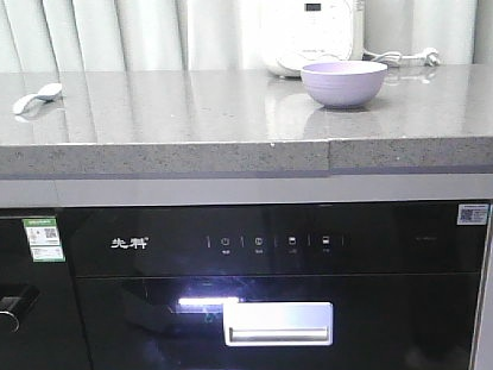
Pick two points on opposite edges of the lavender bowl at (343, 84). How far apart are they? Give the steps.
Actual size ≈ 11.6 cm
Endpoints: (304, 84), (381, 84)
Size in pixels = 381 - 304 = 77 px
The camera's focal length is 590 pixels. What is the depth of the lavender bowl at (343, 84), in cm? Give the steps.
Distance from the camera = focal length · actual size / size in pixels = 590 · 11.6 / 77 = 88.9 cm
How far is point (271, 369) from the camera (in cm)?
92.4
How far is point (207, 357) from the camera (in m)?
0.92
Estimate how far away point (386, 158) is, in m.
0.76
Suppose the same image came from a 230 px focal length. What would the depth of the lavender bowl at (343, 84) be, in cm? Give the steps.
Distance from the camera = focal length · actual size / size in pixels = 230 · 11.6 / 77 = 34.6 cm
